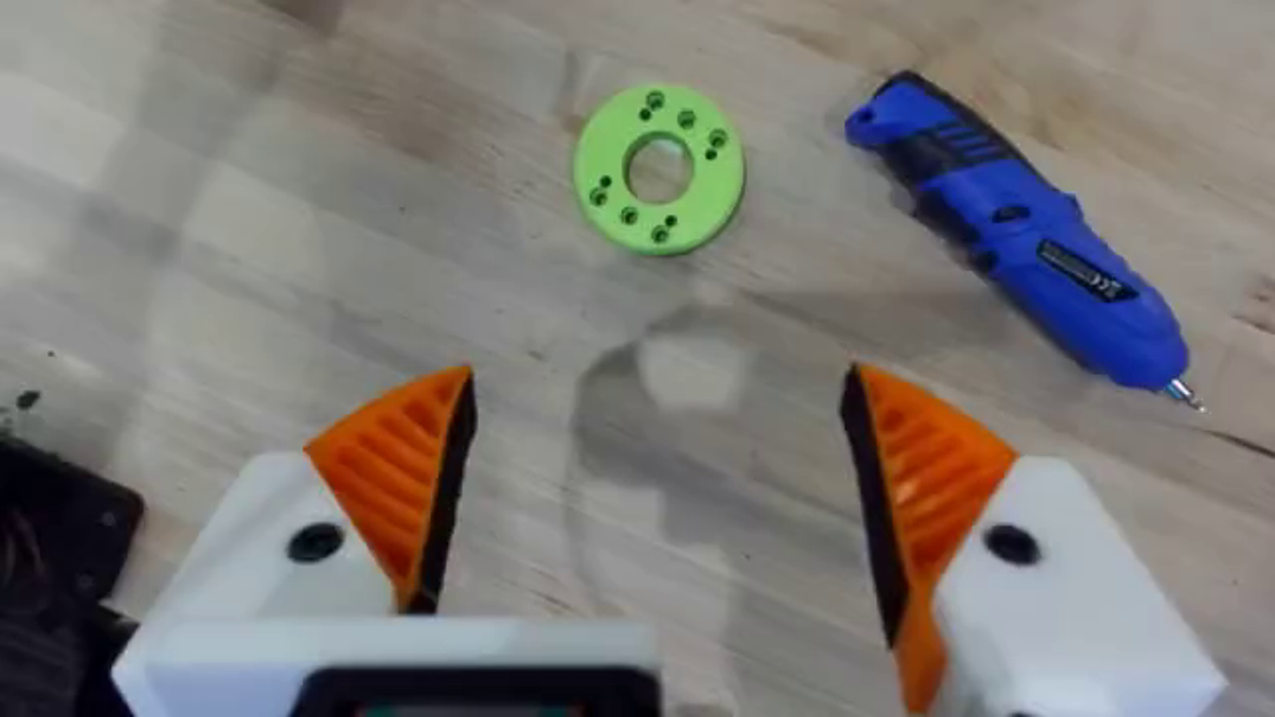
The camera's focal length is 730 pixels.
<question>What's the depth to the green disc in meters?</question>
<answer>0.381 m</answer>
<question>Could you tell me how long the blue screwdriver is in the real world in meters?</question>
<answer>0.200 m</answer>
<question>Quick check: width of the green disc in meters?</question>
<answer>0.088 m</answer>
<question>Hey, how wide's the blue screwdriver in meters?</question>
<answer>0.053 m</answer>
